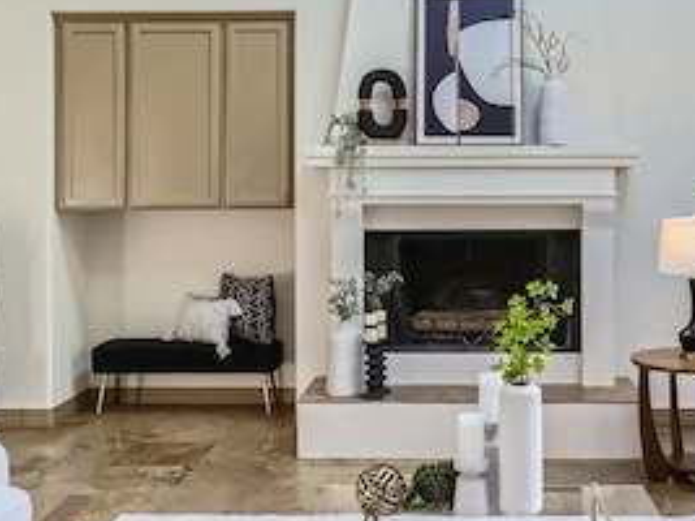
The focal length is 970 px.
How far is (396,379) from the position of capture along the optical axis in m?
5.92

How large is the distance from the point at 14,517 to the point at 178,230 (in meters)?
3.58

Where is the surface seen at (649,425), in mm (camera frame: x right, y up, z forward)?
(1518, -832, 4800)

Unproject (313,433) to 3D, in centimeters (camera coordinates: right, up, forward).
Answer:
(-16, -93, 541)

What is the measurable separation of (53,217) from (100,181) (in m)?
0.35

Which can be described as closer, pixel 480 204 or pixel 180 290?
pixel 480 204

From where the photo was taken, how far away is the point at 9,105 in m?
6.24

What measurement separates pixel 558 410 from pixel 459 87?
76.1 inches

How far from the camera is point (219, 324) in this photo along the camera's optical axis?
6.54m

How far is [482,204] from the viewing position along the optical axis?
18.4 ft

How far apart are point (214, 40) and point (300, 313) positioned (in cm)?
180

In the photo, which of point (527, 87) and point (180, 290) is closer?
point (527, 87)

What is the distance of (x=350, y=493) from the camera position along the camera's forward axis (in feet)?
11.1

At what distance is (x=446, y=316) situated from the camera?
596cm

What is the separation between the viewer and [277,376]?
6.69 meters

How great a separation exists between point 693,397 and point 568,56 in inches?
86.8

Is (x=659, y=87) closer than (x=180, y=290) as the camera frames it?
Yes

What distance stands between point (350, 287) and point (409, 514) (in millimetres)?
2516

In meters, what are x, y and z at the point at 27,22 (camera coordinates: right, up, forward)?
(-1.93, 1.47, 6.21)

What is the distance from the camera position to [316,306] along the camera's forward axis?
5.96m

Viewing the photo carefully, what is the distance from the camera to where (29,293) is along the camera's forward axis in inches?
248
